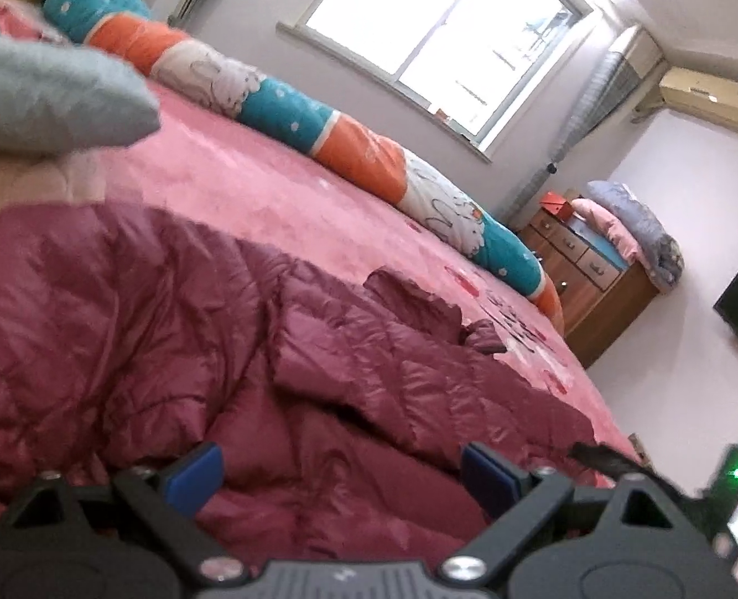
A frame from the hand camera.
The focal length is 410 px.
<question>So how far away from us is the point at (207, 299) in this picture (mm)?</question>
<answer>228</answer>
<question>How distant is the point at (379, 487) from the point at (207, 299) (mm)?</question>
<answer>146</answer>
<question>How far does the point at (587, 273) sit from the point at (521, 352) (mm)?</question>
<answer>1354</answer>
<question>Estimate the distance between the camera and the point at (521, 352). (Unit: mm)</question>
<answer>667</answer>
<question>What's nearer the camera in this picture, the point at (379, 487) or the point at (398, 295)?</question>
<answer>point at (379, 487)</answer>
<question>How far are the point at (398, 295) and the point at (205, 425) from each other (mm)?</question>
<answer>276</answer>
